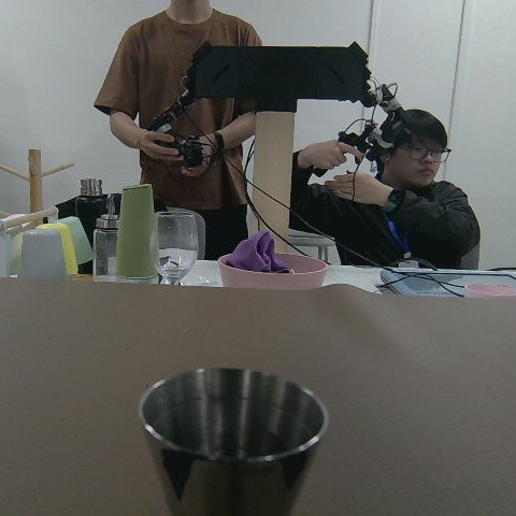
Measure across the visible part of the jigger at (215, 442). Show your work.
Physical size ≈ 4.1 cm
Edges: (148, 442), (317, 442)
Apparent size = 317 − 148 = 169 px
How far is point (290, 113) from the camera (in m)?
1.23
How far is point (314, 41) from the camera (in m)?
2.44
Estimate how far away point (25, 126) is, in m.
2.56
